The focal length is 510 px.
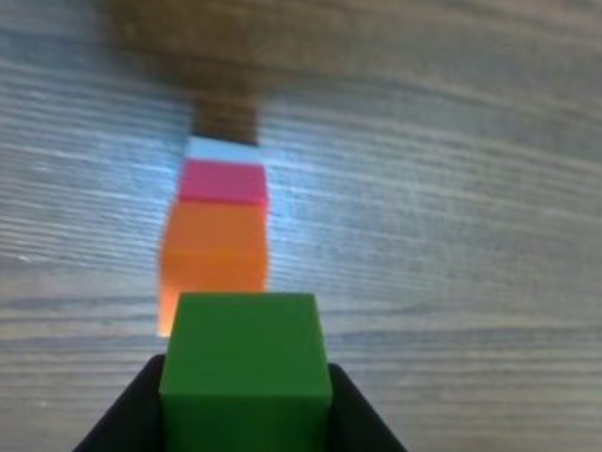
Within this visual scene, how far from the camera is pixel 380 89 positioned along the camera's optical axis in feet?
0.60

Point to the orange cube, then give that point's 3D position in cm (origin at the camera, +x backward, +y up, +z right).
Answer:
(213, 253), at (-12.5, -0.7, -2.2)

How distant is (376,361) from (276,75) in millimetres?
141

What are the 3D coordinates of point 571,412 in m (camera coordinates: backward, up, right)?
(-0.275, -0.095, 0.137)

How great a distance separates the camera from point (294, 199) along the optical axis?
0.20m

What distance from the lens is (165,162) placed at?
7.36 inches

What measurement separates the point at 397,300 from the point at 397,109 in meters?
0.09

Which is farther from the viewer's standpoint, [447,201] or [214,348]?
[447,201]

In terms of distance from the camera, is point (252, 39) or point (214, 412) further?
point (252, 39)

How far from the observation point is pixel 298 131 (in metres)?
0.19

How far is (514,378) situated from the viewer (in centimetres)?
25.9

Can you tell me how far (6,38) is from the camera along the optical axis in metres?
0.16

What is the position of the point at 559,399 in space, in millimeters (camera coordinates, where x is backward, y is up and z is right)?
(-270, -87, 129)

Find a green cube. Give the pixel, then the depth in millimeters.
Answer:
[245,370], 80 millimeters

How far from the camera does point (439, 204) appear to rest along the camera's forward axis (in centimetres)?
20.8

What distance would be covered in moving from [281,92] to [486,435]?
0.21 meters

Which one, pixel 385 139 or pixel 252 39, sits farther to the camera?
pixel 385 139

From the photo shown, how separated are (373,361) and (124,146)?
0.488 ft

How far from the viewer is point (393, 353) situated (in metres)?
0.24
